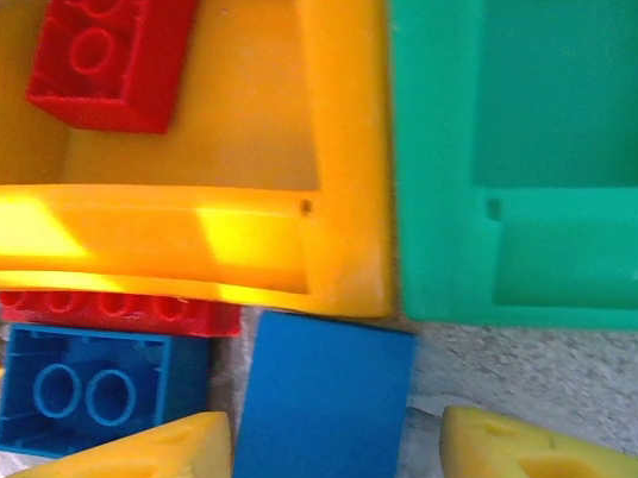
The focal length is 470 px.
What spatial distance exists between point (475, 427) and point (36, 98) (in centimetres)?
13.3

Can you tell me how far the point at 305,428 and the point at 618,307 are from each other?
0.059 meters

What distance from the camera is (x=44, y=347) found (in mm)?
122

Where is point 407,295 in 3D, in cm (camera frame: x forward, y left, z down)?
(8.0, -1.5, 1.0)

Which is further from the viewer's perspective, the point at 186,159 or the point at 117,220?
the point at 186,159

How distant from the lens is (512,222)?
0.069 meters

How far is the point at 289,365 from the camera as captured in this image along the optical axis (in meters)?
0.091

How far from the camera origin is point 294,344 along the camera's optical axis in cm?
9.1

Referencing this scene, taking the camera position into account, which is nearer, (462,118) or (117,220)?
(462,118)

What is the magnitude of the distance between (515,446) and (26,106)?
5.89 inches

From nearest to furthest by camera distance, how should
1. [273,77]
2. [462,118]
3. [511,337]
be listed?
[462,118]
[511,337]
[273,77]

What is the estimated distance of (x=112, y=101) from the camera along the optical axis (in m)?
0.120

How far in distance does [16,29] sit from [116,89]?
3.5 centimetres

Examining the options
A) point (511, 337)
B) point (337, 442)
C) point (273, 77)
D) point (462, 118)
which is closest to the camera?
point (462, 118)

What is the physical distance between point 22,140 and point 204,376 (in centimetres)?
8.5

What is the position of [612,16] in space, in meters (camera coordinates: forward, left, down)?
(0.114, -0.073, -0.055)

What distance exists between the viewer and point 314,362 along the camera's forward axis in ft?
0.293

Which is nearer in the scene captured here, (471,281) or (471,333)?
(471,281)

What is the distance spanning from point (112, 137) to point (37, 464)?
4.00 inches

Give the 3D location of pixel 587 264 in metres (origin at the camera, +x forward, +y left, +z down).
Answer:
(0.071, -0.042, 0.004)

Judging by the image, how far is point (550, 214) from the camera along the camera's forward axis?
0.224 ft

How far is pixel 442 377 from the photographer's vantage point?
112 mm

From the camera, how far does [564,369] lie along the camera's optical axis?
0.105m
